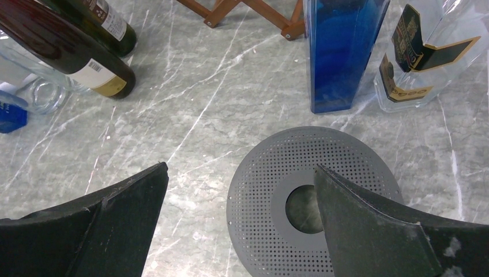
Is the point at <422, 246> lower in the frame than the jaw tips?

Yes

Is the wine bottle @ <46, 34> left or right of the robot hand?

Left

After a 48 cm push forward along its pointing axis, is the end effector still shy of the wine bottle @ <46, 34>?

No

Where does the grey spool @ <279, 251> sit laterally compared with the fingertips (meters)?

Right 0.040 m

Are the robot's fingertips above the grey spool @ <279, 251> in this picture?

Yes

